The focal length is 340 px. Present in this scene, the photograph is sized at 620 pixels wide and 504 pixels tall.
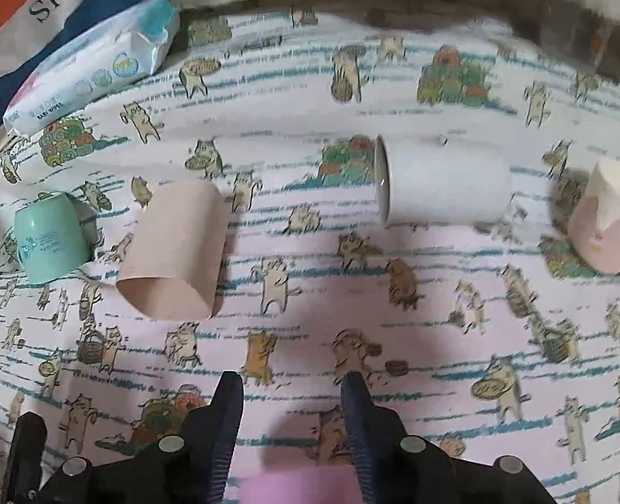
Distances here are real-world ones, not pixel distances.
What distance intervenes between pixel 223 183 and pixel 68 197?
0.197 meters

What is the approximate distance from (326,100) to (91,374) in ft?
1.051

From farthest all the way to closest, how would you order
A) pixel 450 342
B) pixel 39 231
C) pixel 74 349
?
pixel 39 231, pixel 74 349, pixel 450 342

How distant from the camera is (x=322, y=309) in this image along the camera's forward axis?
0.833ft

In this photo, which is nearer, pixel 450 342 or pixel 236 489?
pixel 236 489

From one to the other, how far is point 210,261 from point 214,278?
0.015 m

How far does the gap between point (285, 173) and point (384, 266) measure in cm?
15.0

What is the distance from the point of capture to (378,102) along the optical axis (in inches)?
11.10

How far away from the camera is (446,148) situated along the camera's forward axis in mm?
249

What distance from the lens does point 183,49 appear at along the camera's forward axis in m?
0.295

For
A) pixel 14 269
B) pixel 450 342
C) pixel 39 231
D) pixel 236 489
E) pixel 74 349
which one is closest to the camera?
pixel 236 489

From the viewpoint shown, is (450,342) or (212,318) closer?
(450,342)

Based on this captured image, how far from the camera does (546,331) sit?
0.217 metres

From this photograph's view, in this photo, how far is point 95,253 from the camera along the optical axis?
1.119 ft

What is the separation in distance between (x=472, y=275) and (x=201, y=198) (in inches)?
9.14

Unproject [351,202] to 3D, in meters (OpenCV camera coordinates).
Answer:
(0.041, -0.049, 0.329)

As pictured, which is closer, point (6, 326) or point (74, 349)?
point (74, 349)

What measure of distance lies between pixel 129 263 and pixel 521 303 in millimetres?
309

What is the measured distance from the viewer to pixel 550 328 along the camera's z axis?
218mm

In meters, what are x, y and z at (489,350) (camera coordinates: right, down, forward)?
(0.134, 0.068, 0.215)

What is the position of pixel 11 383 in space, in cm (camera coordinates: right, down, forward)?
(-32.4, 13.0, 23.1)

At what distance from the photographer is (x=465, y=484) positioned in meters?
0.058

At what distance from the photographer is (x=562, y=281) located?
0.245m
